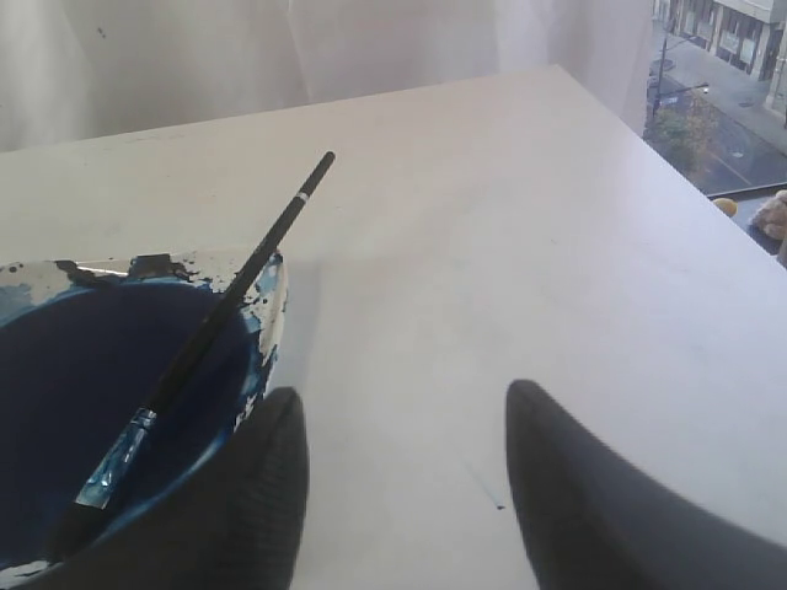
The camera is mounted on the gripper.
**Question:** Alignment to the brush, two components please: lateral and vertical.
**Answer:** Left 141 millimeters, down 133 millimeters.

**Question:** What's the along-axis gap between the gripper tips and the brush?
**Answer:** 127 millimeters.

